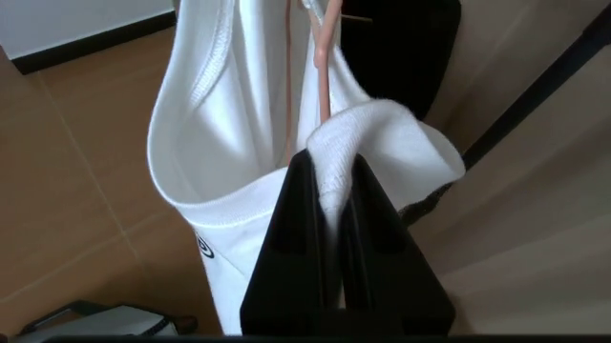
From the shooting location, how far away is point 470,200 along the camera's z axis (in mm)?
793

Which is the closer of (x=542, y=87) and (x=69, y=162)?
(x=542, y=87)

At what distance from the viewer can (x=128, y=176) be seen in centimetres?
126.9

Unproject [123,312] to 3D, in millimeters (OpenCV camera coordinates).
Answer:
(-495, 380, 821)

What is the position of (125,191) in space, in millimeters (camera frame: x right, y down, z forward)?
(-732, 78, 1234)

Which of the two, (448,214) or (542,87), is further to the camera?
(448,214)

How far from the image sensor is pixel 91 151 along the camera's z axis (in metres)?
1.305

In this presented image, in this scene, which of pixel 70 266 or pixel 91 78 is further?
pixel 91 78

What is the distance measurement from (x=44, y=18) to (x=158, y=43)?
50.1 centimetres

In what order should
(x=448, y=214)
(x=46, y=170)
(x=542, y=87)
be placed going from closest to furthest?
(x=542, y=87) → (x=448, y=214) → (x=46, y=170)

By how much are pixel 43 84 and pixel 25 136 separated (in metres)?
0.320

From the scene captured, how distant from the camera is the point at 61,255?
107.8cm

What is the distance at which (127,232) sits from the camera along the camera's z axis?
3.778 feet

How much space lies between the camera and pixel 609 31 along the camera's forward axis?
0.236 metres

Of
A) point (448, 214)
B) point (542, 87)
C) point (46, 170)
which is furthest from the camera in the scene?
point (46, 170)

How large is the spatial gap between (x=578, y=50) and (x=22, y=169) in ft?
5.544

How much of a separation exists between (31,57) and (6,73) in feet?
0.466

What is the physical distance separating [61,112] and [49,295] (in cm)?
82.7

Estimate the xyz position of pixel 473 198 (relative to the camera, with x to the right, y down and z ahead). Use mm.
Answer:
(431, 66, 781)

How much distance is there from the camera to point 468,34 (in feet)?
1.899

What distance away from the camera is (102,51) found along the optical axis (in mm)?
1619

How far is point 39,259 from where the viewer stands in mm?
1062

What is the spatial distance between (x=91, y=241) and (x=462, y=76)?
1304 millimetres
